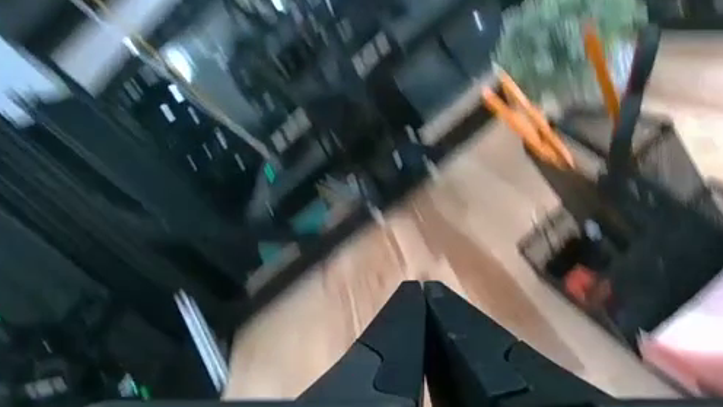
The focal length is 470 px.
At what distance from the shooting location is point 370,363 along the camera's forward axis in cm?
6.6

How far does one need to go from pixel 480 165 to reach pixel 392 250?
0.518 feet

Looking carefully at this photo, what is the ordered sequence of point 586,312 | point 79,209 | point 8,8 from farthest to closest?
point 8,8 → point 79,209 → point 586,312

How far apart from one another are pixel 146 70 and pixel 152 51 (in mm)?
127

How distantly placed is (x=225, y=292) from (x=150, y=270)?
0.120 m

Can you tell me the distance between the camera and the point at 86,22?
3081 millimetres

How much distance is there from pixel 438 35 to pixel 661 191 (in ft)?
2.766

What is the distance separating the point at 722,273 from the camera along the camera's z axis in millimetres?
276

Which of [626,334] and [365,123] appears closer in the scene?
[626,334]

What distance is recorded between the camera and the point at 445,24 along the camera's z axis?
40.46 inches

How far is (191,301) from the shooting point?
29.22 inches

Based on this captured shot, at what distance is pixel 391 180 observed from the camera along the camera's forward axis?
2.366 ft

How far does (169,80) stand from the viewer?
124.04 inches

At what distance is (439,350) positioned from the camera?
8.3 centimetres

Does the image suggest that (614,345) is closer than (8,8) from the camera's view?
Yes

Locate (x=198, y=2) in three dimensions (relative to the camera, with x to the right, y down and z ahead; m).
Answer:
(-1.043, -1.295, 3.117)

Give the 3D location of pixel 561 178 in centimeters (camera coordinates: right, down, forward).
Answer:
(14.3, -1.8, 32.9)

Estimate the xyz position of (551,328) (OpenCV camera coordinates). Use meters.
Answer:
(0.140, 0.092, 0.337)

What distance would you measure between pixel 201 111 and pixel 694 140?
314.6cm

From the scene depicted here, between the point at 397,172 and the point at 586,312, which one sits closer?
the point at 586,312

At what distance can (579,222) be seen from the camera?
35.5 cm

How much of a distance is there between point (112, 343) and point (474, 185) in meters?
0.680

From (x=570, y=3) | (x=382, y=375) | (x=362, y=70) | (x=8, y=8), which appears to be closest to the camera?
(x=382, y=375)
